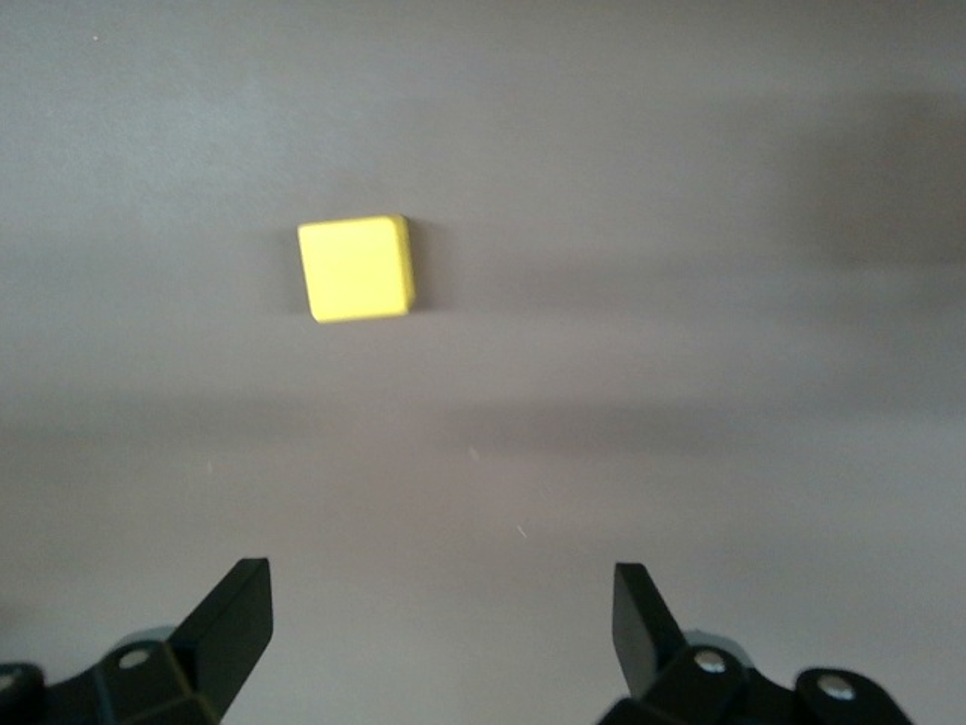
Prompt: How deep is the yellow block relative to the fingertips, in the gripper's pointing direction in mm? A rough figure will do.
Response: Roughly 139 millimetres.

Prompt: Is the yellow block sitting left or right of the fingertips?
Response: Left.

